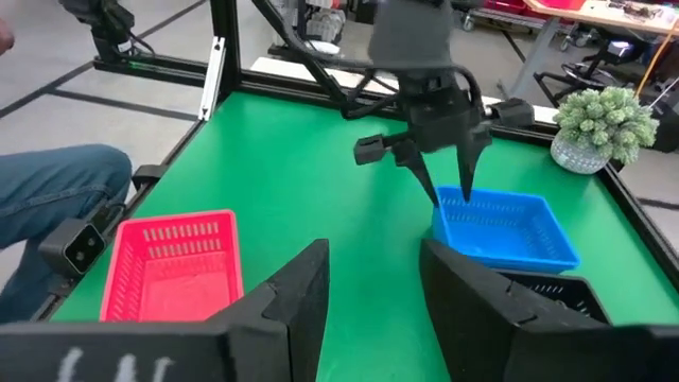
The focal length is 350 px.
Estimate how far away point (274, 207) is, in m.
0.466
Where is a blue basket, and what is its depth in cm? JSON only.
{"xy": [501, 228], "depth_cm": 47.9}
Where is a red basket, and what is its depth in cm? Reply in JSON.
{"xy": [175, 277], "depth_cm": 36.9}
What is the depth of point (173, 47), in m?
2.860
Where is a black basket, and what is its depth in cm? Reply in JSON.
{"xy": [567, 290], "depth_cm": 36.1}
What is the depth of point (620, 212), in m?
0.548
